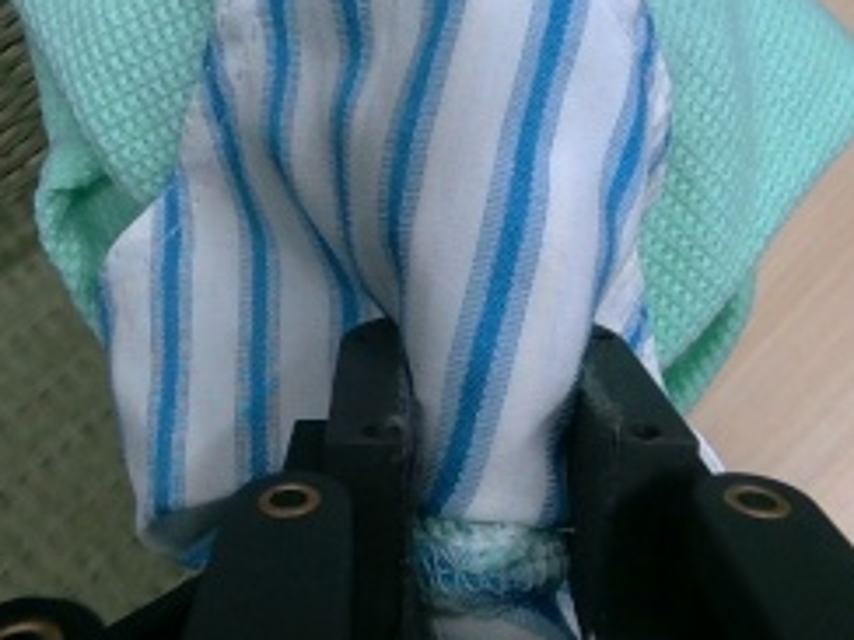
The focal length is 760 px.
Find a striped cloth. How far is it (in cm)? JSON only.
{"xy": [418, 180], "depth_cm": 8.6}
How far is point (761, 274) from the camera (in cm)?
33.2
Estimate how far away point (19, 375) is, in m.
0.322
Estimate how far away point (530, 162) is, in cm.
8.4
